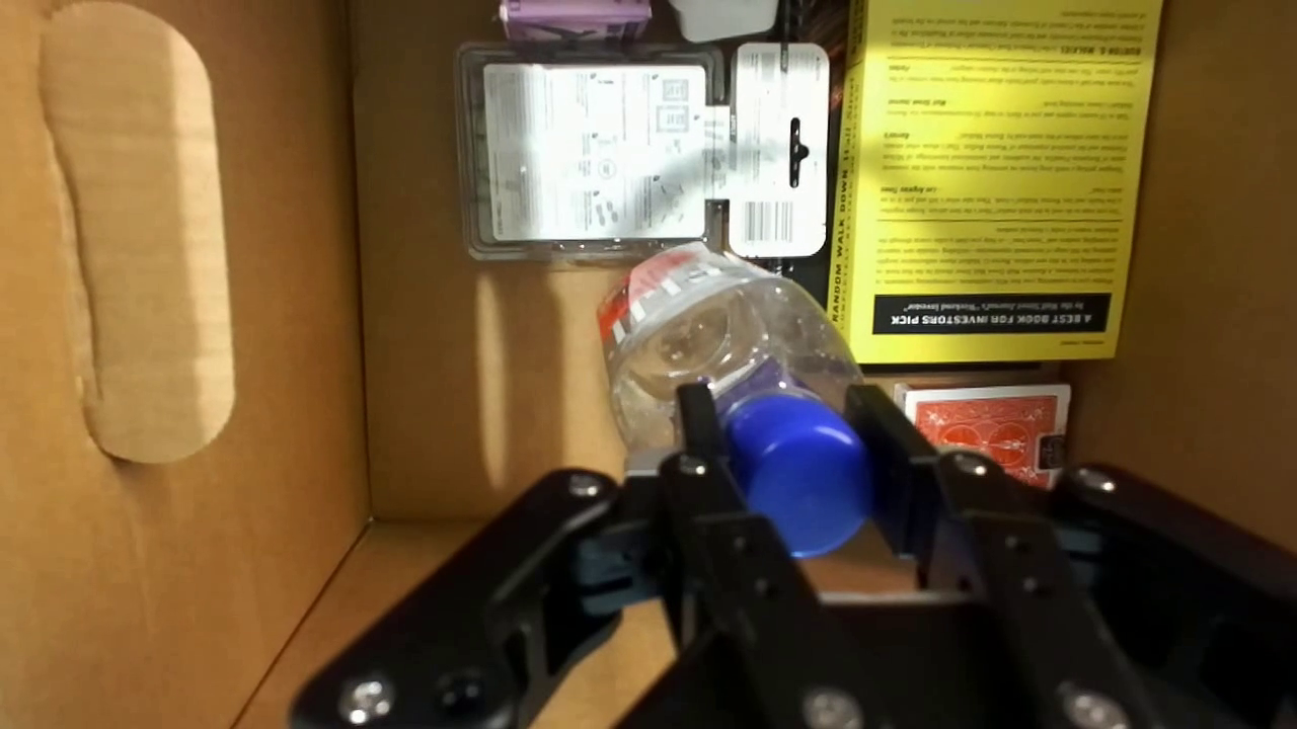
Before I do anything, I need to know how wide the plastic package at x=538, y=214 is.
0.114 metres
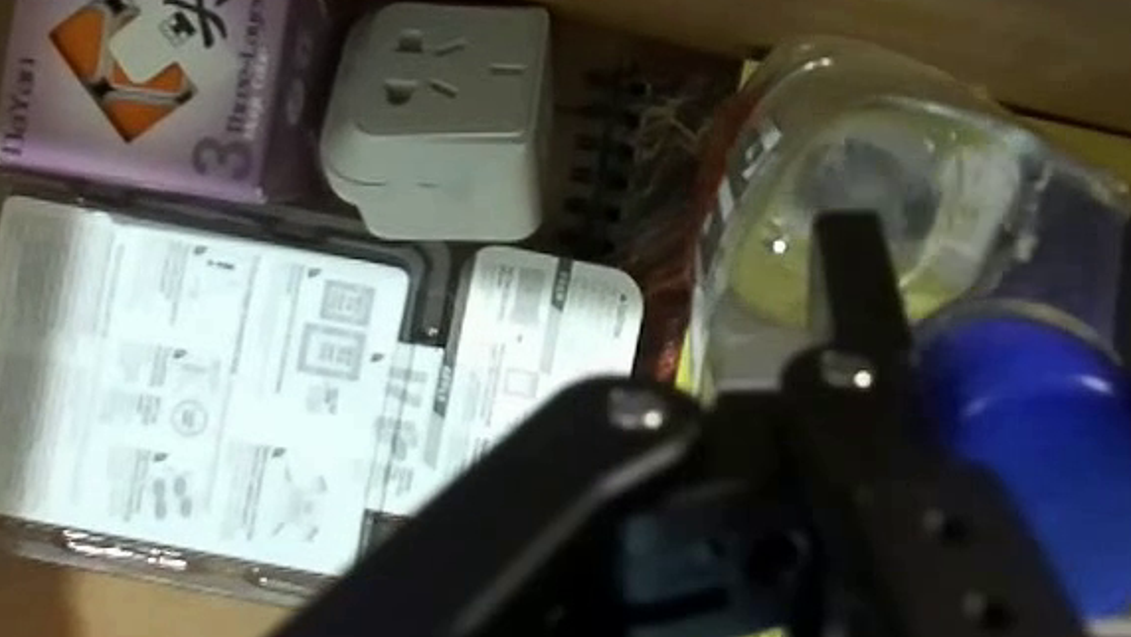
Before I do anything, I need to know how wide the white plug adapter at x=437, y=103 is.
0.050 metres
